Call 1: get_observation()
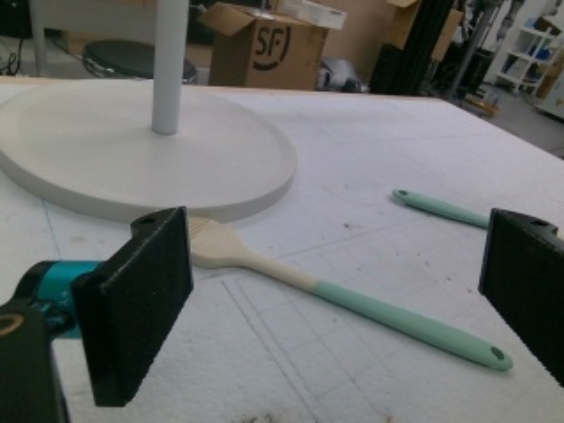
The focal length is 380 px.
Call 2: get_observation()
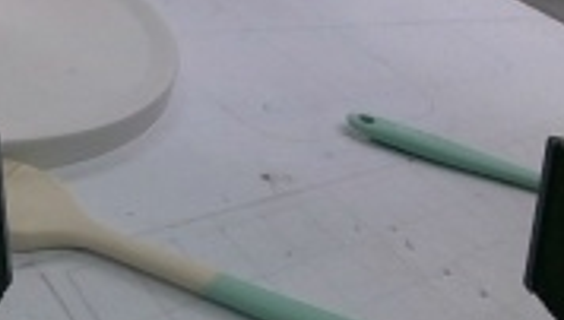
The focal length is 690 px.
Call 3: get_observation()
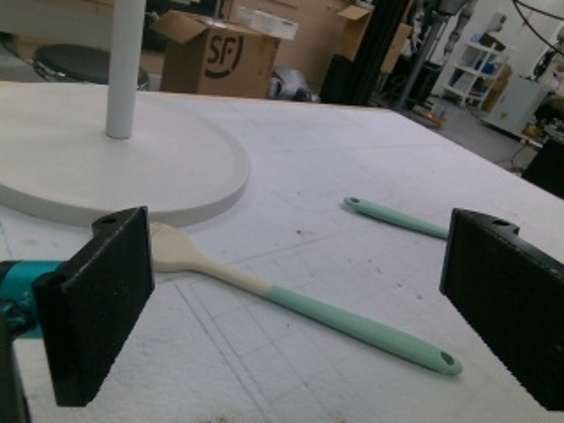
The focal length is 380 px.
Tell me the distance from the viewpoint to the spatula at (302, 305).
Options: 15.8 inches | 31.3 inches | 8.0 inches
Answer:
8.0 inches
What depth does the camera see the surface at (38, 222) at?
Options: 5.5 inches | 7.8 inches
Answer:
7.8 inches
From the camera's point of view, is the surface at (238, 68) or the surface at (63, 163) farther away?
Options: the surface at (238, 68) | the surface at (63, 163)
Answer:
the surface at (238, 68)
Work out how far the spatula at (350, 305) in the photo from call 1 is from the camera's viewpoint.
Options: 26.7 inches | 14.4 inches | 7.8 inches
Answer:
7.8 inches
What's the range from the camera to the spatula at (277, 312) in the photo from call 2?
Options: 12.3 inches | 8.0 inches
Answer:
8.0 inches
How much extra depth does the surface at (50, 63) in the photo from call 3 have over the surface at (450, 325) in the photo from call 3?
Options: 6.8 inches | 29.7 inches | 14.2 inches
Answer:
29.7 inches
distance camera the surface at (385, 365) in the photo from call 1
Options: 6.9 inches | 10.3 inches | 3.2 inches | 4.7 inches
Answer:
6.9 inches
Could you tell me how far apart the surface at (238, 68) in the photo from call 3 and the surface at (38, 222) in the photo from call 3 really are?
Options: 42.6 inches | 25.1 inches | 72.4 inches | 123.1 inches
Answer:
72.4 inches
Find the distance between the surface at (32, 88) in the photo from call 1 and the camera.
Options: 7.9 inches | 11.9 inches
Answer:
11.9 inches
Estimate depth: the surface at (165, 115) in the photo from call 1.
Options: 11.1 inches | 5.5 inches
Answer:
11.1 inches
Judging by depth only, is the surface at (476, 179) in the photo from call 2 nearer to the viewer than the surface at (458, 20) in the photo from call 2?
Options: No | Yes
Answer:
Yes
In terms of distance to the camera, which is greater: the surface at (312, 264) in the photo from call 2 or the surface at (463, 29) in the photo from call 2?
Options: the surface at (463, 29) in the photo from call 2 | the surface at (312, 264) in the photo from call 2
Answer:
the surface at (463, 29) in the photo from call 2
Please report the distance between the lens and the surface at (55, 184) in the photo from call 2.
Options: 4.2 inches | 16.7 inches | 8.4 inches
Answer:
8.4 inches
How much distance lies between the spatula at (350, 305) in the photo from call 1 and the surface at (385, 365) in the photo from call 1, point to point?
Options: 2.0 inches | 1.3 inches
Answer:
1.3 inches
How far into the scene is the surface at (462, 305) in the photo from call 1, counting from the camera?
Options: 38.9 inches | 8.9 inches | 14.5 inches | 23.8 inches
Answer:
8.9 inches
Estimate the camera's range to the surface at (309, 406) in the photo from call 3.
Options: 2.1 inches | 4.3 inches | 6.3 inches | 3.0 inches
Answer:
6.3 inches
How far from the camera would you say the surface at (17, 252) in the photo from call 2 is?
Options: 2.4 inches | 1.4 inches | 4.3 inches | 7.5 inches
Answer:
7.5 inches
